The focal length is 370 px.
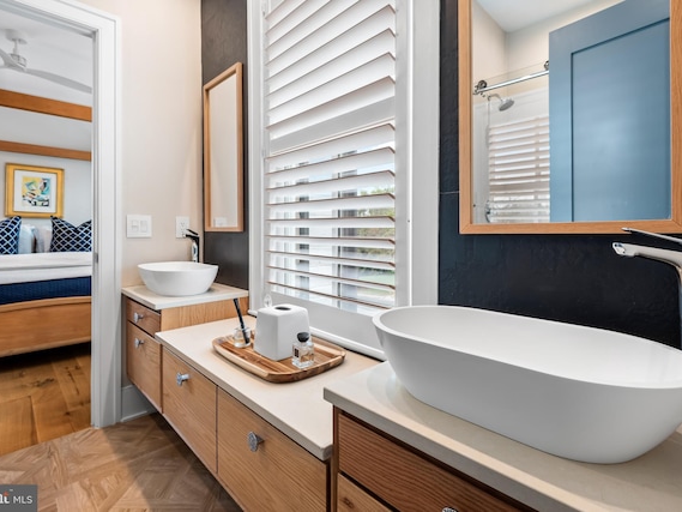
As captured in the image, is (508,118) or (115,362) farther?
(115,362)

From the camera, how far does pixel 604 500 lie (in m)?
0.46

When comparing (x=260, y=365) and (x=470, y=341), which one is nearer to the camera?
(x=470, y=341)

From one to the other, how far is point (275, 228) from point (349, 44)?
0.85 meters

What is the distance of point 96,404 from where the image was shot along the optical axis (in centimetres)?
197

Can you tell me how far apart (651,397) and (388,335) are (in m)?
0.37

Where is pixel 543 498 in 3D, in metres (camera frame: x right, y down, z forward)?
(0.26, 0.31, 0.47)

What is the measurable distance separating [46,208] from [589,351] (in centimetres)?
600

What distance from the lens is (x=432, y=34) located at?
111 centimetres

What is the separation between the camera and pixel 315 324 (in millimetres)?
1556

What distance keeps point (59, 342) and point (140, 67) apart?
2.35 meters

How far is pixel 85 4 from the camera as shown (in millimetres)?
1890

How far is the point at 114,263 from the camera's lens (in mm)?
1996

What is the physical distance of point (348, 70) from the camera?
4.51 feet

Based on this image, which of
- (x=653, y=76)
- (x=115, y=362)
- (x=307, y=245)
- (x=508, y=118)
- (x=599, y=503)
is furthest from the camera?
(x=115, y=362)

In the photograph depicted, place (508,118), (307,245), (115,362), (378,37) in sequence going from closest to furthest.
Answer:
(508,118), (378,37), (307,245), (115,362)

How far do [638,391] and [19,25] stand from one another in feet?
12.6

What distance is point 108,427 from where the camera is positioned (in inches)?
77.2

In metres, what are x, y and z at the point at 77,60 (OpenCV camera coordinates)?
(-2.26, -1.67, 3.13)

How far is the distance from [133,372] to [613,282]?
2.14 metres

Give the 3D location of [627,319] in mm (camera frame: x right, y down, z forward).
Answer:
(619, 138, 799)

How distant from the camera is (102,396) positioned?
1.97 metres

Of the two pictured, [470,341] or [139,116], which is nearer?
[470,341]
